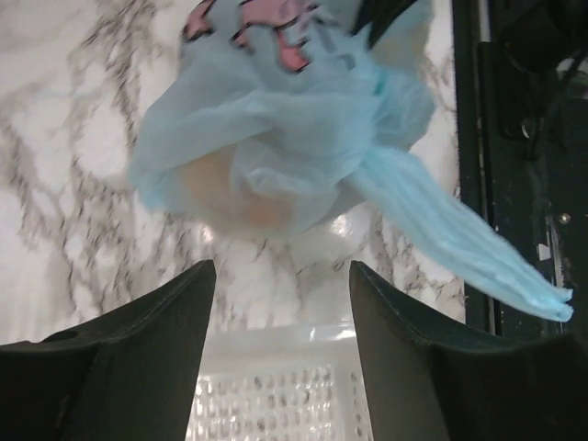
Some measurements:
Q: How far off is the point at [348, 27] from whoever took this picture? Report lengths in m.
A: 0.187 meters
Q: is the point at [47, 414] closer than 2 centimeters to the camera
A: No
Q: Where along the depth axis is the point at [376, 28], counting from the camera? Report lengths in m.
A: 0.189 meters
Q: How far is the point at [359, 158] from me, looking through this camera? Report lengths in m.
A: 0.182 meters
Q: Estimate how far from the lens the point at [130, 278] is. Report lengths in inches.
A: 11.6 inches
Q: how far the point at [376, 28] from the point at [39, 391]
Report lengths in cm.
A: 20.4 centimeters
